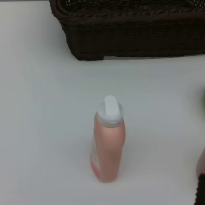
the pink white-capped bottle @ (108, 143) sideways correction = 2.7cm right
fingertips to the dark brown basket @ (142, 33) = 39.7cm
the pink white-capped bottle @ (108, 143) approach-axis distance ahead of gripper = 19.8cm
